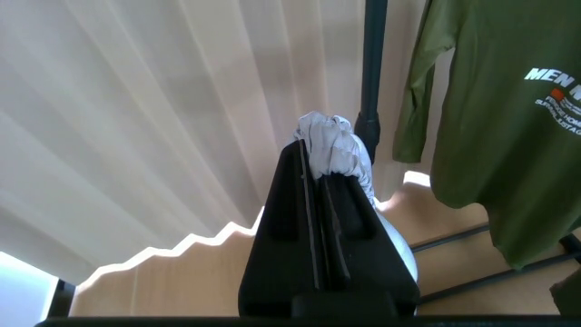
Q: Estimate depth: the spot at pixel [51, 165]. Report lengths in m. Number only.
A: 0.687
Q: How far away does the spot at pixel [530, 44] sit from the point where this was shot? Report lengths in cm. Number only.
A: 36.3
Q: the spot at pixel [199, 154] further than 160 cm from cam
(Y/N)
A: N
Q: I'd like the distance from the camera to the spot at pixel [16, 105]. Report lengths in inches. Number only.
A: 22.2
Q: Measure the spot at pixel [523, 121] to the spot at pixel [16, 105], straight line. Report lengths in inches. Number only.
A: 35.1
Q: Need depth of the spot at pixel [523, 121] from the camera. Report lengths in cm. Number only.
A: 43.3
